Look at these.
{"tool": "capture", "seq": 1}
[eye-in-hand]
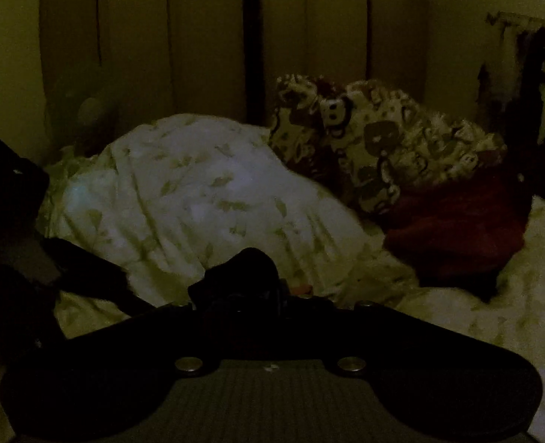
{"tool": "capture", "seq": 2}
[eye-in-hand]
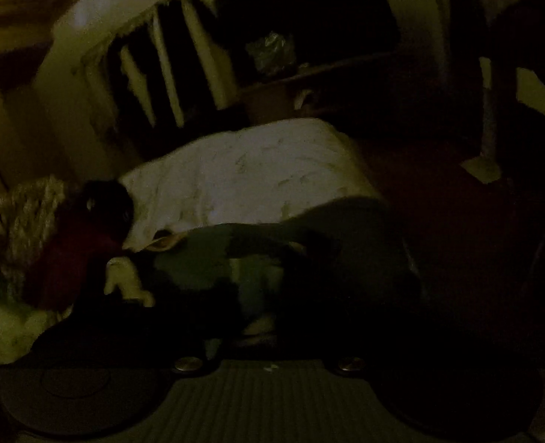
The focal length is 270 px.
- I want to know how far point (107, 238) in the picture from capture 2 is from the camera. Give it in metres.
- About 0.688 meters
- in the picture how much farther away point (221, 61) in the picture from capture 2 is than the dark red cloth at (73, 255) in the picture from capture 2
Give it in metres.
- About 0.933 meters
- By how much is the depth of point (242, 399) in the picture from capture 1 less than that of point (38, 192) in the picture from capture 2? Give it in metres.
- 0.566 meters
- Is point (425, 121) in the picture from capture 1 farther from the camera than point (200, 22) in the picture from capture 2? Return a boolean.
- False
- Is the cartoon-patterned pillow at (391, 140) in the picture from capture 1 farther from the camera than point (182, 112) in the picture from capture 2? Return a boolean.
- False
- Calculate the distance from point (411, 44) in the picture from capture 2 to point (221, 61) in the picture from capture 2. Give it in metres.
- About 1.199 meters
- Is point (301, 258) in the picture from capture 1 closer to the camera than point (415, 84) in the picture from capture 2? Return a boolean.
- True
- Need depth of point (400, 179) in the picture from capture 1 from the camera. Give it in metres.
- About 0.475 meters
